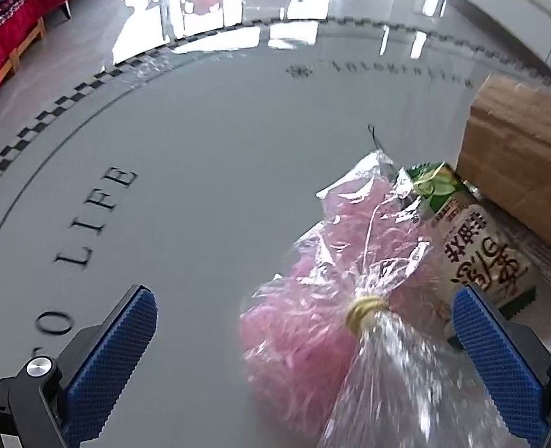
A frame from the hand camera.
Need depth of the spot at column 435, row 252 from the camera. around 16.2 centimeters
How far off is the spot at column 14, row 68 from the spot at column 192, row 152? around 134.4 centimeters
Of the two, the spot at column 544, row 166 and the spot at column 29, row 164, which one is farther back? the spot at column 29, row 164
Would the spot at column 192, row 152 be farther from the viewpoint than the spot at column 345, row 256? Reply YES or NO. YES
The spot at column 14, row 68 is how far from the camera? around 103.5 centimeters
camera to the spot at column 289, row 308 distance pls around 14.2 centimeters
